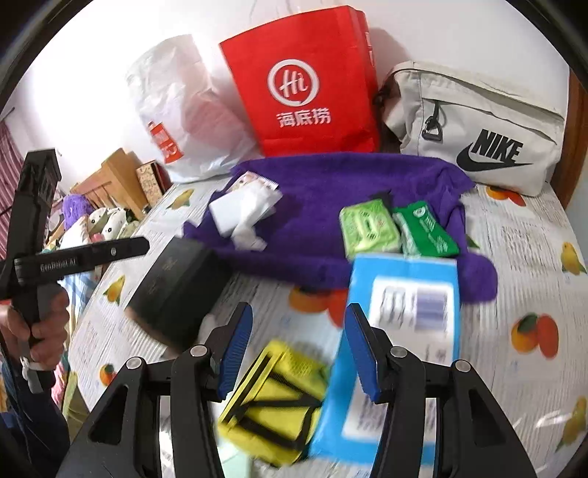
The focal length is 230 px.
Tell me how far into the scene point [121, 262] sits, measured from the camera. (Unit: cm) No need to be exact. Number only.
37
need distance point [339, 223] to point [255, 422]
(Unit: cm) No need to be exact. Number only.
24
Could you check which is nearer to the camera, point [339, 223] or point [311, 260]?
point [311, 260]
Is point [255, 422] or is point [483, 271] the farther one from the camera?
point [483, 271]
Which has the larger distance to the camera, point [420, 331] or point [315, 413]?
point [315, 413]
